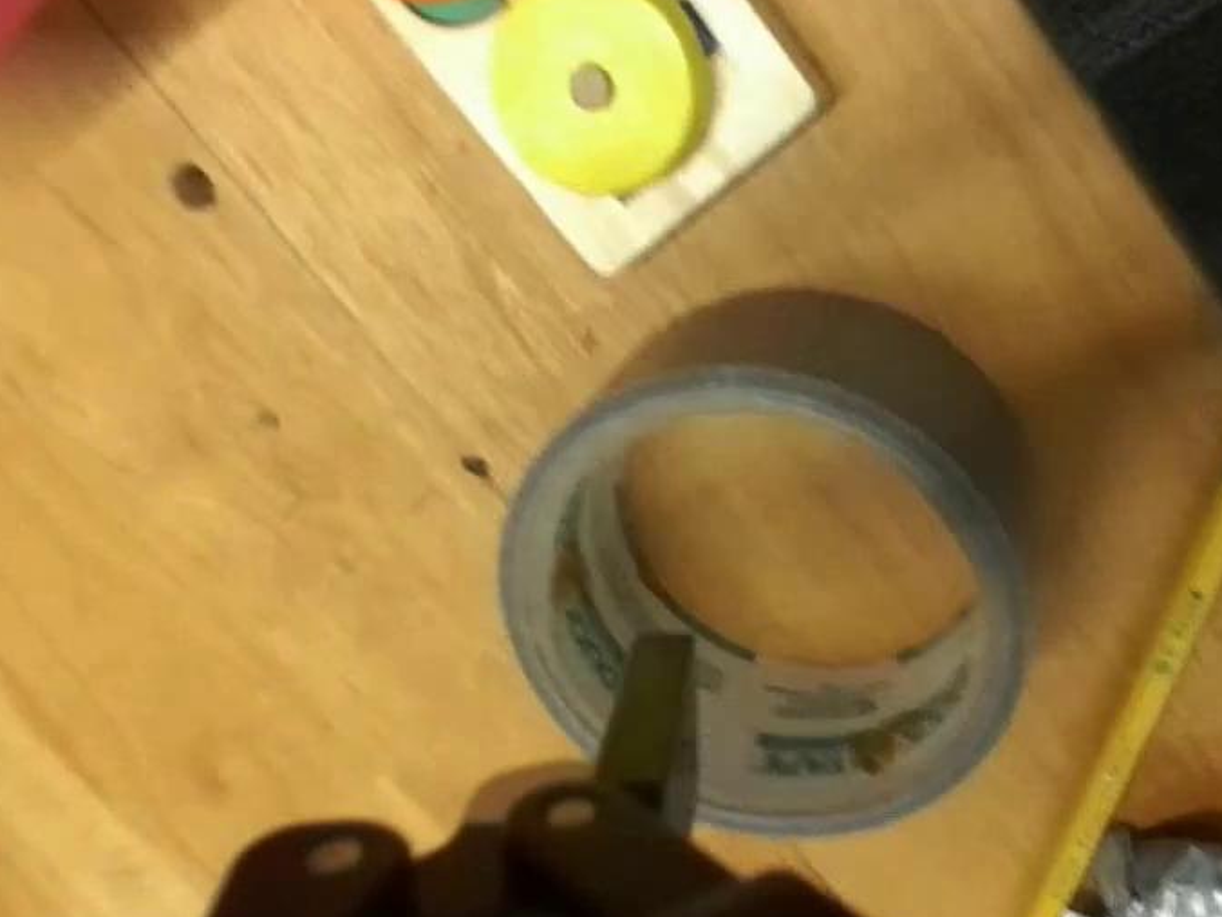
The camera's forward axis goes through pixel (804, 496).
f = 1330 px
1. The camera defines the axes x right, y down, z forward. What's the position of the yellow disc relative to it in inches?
(-1.3, -2.9, 8.9)
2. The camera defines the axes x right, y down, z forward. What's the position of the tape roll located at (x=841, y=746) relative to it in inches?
(0.3, 1.8, 9.8)
